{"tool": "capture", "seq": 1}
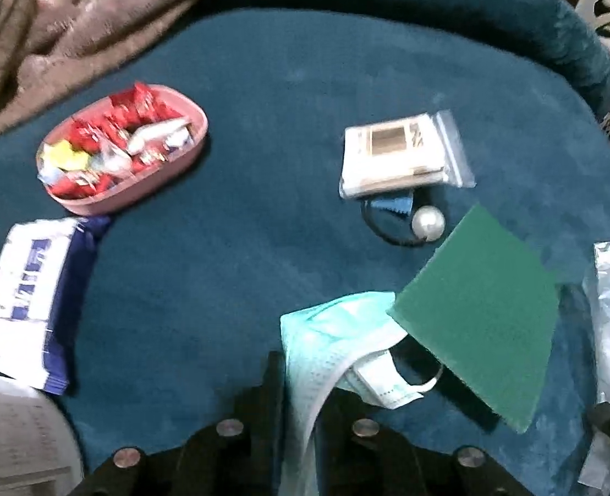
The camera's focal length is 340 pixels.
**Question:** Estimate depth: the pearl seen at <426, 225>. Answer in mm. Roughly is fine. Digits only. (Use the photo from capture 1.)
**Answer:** 226

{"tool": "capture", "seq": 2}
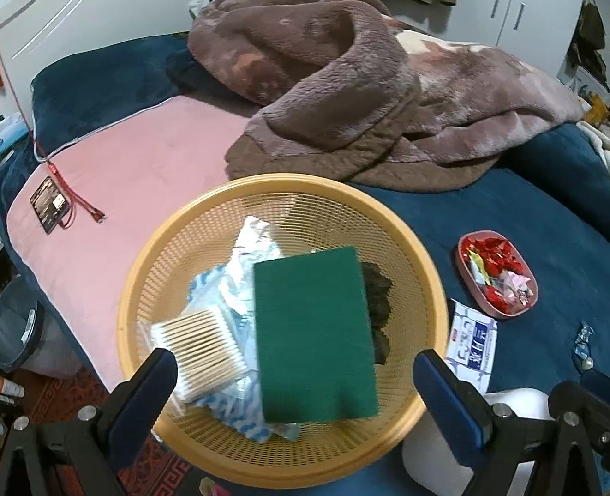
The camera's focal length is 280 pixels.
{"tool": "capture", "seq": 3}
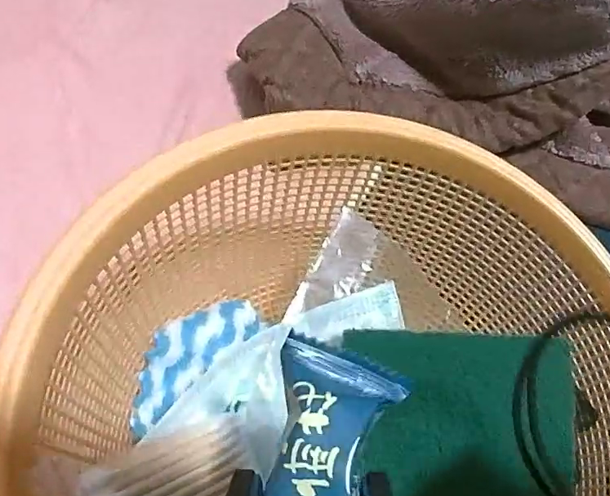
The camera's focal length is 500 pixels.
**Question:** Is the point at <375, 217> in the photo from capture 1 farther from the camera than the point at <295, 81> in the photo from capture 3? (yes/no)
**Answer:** no

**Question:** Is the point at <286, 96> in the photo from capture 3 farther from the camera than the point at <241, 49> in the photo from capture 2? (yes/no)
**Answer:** no

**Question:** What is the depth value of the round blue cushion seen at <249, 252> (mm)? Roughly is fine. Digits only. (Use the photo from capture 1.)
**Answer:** 214

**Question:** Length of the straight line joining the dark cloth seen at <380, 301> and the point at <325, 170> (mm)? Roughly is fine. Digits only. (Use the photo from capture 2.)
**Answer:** 237

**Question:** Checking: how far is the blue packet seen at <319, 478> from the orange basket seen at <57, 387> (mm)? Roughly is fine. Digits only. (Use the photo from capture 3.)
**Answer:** 88

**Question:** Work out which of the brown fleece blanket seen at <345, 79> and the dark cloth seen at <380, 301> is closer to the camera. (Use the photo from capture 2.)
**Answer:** dark cloth

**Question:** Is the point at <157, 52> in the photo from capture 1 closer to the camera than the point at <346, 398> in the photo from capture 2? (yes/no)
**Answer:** no

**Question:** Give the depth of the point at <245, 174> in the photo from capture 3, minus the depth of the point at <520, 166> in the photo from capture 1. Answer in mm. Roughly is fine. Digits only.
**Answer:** -109

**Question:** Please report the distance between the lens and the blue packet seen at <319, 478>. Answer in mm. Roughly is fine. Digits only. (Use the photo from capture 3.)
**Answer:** 101

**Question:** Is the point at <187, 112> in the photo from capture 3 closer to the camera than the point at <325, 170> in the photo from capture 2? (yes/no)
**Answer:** yes

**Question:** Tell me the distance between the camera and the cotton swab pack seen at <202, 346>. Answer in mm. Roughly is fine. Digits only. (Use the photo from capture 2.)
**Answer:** 225

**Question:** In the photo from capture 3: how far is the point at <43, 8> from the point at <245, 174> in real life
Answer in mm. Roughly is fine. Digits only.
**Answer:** 315

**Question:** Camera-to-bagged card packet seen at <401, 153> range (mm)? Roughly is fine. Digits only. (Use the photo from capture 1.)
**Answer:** 225

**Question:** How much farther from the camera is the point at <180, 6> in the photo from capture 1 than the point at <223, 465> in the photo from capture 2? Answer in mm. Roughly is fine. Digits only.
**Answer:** 225

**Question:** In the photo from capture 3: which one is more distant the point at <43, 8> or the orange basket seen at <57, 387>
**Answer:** point at <43, 8>

